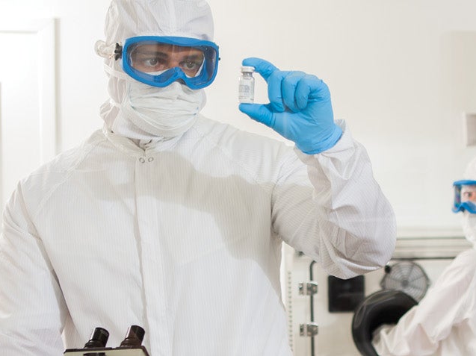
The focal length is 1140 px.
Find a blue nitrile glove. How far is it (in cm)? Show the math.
Location: (295, 107)
Opposite edges: (245, 58), (335, 144)
Apparent size = sqrt((335 - 245)**2 + (144 - 58)**2) = 124 px
Real size ~ 18.4 cm
Distance from the camera = focal length * real size / apparent size = 1140 * 18.4 / 124 = 169.2 cm
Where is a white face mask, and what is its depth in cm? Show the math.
Location: (154, 106)
Opposite edges: (110, 99), (200, 110)
Apparent size = sqrt((200 - 110)**2 + (110 - 99)**2) = 91 px
Real size ~ 14.6 cm
Distance from the camera = focal length * real size / apparent size = 1140 * 14.6 / 91 = 182.9 cm
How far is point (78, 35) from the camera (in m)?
1.916
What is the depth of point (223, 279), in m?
1.858
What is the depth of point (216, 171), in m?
1.899
